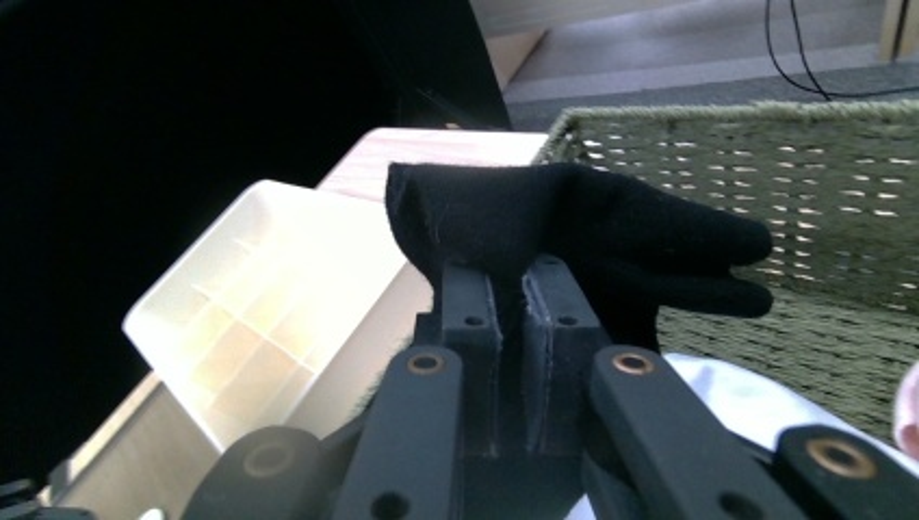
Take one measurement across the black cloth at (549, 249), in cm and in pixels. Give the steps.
Real size ≈ 8.3 cm
Opposite edges: (395, 236), (732, 266)
Size in the image = √((732 − 395)² + (266 − 236)²) = 338 px
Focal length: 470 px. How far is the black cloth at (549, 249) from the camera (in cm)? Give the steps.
Depth = focal length × real size ÷ size in the image = 470 × 8.3 ÷ 338 = 11.5 cm
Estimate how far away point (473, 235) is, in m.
0.101
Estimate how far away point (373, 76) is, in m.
1.571
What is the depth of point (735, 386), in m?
0.210
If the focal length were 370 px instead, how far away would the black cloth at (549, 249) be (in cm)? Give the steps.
Depth = focal length × real size ÷ size in the image = 370 × 8.3 ÷ 338 = 9.1 cm
